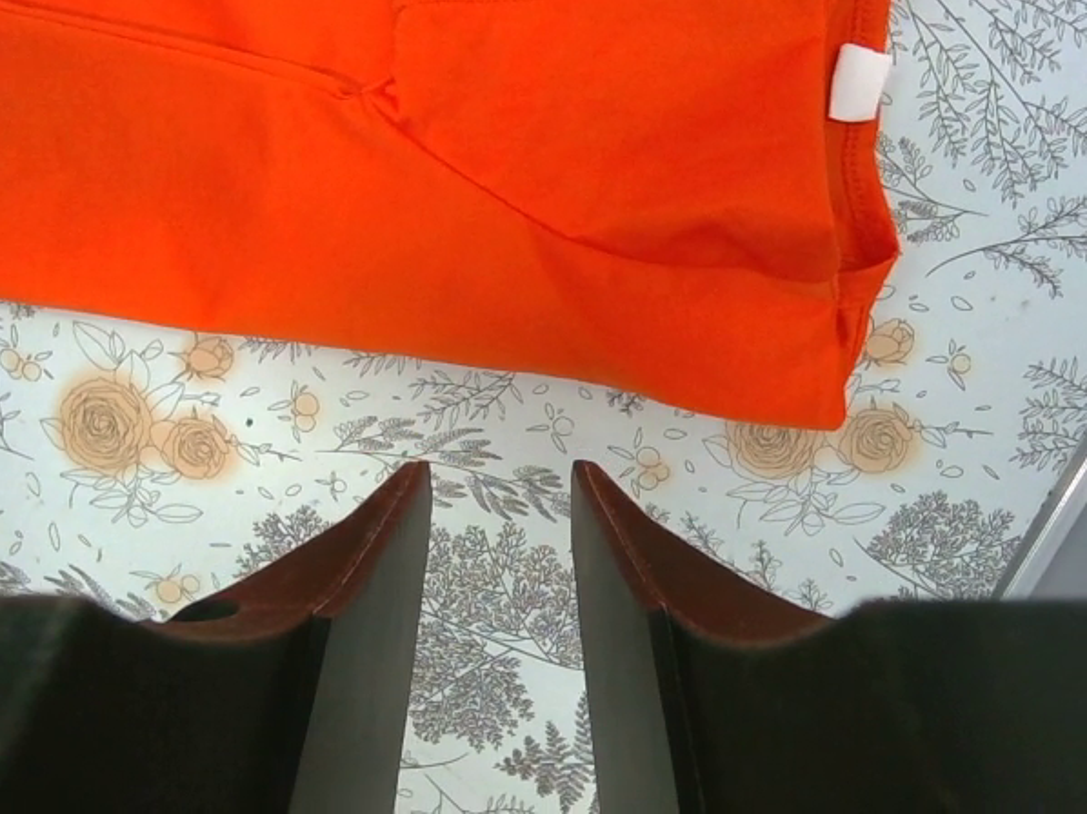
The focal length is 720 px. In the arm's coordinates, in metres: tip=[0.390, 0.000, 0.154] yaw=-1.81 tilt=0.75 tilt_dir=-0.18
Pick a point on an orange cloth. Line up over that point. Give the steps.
Orange cloth: pixel (508, 155)
Spot straight below the gripper: (521, 391)
Offset right in the picture ≈ -0.006 m
Offset up in the picture ≈ 0.091 m
Picture right, in the arm's axes = (cos(yaw), sin(yaw)) = (cos(-1.81), sin(-1.81)) = (-0.237, -0.972)
Picture up, in the arm's axes = (-sin(yaw), cos(yaw)) = (0.972, -0.237)
Move = offset right × picture right + offset up × picture up = -0.006 × (-0.237, -0.972) + 0.091 × (0.972, -0.237) = (0.090, -0.016) m
New position = tip + move = (0.390, 0.000) + (0.090, -0.016) = (0.480, -0.016) m
Length of the move = √(0.090² + (-0.016)²) = 0.091 m
Lined up to begin with (within 0.02 m)? 0.091 ≥ 0.02, so no
